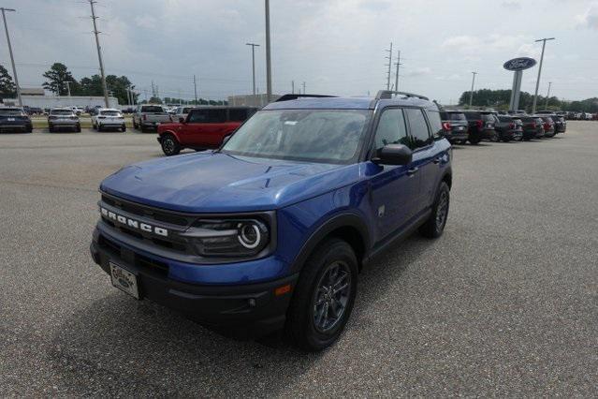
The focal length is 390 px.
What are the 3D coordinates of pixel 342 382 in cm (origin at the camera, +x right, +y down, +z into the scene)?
(28, 119, 257)

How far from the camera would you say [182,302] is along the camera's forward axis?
2.27 metres

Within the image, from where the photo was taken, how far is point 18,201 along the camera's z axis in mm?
7094

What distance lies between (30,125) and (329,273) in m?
27.5

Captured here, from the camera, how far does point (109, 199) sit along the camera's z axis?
2865mm

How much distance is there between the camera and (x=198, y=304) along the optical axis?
223 cm

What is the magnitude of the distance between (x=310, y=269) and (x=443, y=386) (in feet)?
3.72

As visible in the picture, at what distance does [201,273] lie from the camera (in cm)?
223

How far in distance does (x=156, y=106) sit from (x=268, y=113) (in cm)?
2671

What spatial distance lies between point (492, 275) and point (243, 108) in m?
11.1

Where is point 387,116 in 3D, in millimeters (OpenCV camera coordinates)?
(849, -791, 3754)

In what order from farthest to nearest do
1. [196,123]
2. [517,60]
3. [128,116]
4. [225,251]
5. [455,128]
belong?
[128,116] → [517,60] → [455,128] → [196,123] → [225,251]

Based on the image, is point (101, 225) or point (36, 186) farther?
point (36, 186)

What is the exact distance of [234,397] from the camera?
2418 mm

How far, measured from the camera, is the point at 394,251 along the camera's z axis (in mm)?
4883

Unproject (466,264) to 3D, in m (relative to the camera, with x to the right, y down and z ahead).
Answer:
(1.92, 0.74, 4.50)

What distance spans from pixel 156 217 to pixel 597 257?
5133 millimetres

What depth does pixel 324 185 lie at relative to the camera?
2.68 meters

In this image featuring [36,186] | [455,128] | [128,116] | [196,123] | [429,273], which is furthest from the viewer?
[128,116]

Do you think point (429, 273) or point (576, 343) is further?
point (429, 273)

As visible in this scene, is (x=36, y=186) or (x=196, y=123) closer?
(x=36, y=186)

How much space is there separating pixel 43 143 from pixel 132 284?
61.9ft

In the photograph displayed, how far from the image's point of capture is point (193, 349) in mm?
2871
